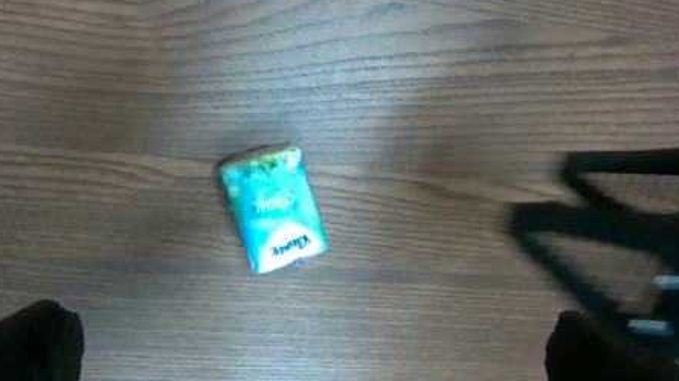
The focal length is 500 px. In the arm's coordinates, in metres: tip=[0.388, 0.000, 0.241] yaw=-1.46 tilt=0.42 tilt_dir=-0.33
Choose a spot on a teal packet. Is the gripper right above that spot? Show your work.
Teal packet: at (263, 172)
Going straight down, the gripper lands at: (243, 185)
Gap right in the picture ≈ 0.012 m
Gap up in the picture ≈ 0.009 m
Picture right, in the arm's axes = (cos(yaw), sin(yaw)) = (cos(-1.46), sin(-1.46)) = (0.111, -0.994)
Picture up, in the arm's axes = (-sin(yaw), cos(yaw)) = (0.994, 0.111)
Move = gap right × picture right + gap up × picture up = 0.012 × (0.111, -0.994) + 0.009 × (0.994, 0.111) = (0.010, -0.011) m
New position = tip + move = (0.388, 0.000) + (0.010, -0.011) = (0.398, -0.011) m
Distance to move = √(0.010² + (-0.011)²) = 0.015 m
Lined up (within 0.02 m)? 0.015 < 0.02, so yes
